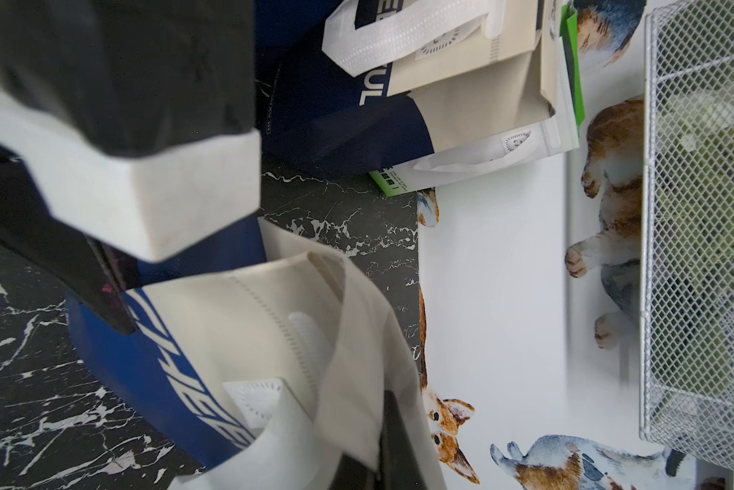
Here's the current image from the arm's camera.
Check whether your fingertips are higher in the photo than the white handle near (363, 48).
no

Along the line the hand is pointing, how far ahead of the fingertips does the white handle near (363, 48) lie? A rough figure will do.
~15cm

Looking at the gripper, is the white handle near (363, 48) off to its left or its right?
left

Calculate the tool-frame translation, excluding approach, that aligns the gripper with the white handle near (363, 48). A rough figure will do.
left: 1cm, up: 12cm

